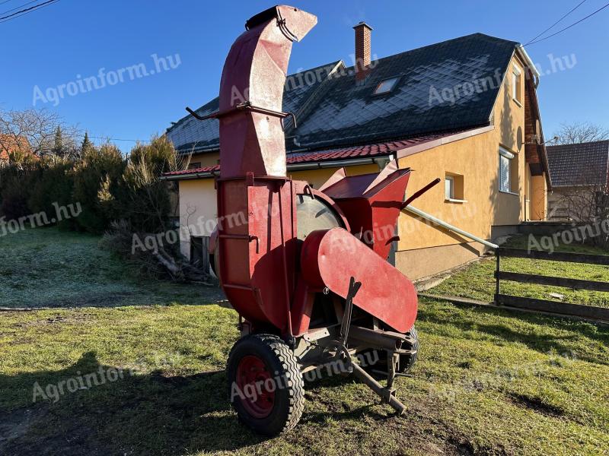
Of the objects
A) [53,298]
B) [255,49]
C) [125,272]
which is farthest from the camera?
[125,272]

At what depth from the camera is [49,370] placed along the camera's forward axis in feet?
15.5

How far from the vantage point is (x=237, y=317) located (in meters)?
7.40

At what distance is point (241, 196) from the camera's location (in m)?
3.37

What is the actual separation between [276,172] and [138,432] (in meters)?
2.50

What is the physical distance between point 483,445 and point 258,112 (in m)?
3.21

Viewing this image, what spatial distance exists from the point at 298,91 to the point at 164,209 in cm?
864

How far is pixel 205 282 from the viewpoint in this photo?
1091 cm

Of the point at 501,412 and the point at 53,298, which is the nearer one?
the point at 501,412

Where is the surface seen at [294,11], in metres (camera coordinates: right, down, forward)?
(-0.09, -2.04, 3.80)

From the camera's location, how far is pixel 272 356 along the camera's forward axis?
320 centimetres

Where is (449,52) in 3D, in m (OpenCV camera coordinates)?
(5.44, -6.58, 15.16)

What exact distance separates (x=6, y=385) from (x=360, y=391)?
3752mm

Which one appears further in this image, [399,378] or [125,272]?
[125,272]

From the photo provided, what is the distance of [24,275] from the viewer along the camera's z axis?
1028cm

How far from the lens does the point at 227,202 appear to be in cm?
350

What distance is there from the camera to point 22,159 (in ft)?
65.6

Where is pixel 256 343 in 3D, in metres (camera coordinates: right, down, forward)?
(-0.39, 0.95, 3.32)

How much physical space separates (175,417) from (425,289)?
608 cm

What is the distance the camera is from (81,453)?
3.13 m

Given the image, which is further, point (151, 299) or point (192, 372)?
point (151, 299)

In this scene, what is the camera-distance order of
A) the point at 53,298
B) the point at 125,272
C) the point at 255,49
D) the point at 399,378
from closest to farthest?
the point at 255,49 < the point at 399,378 < the point at 53,298 < the point at 125,272

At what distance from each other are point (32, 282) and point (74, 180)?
692cm
